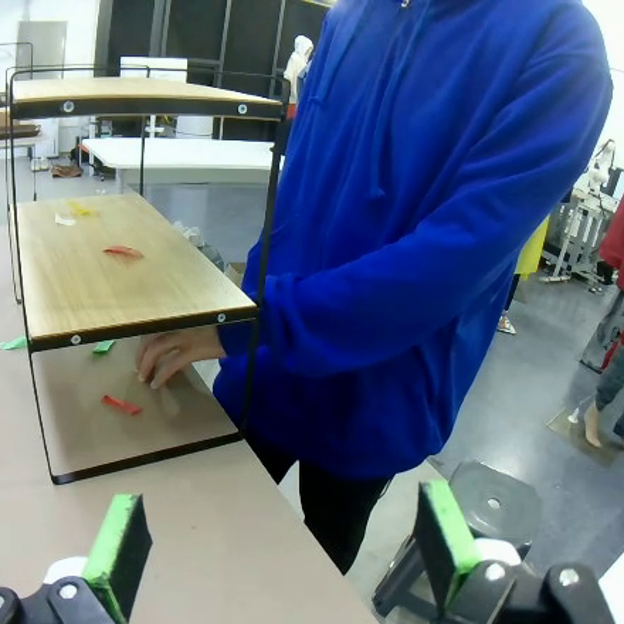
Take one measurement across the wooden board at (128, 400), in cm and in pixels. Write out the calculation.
Real size ≈ 19.9 cm
Edge pixels: (43, 415), (207, 388)
Size in pixels = sqrt((207 - 43)^2 + (415 - 388)^2) = 166 px
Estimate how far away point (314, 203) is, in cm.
53.2
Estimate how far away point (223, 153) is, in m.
2.047
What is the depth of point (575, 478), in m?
1.718
